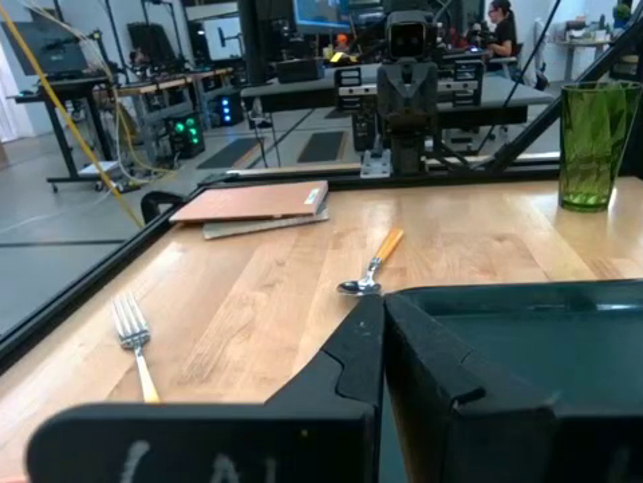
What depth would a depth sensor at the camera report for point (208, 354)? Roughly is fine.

0.38 m.

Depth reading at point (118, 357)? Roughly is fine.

0.39 m.

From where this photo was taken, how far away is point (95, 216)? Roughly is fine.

3.44 m.

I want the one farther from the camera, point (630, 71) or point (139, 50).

Point (139, 50).

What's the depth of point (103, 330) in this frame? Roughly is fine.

0.44 m.

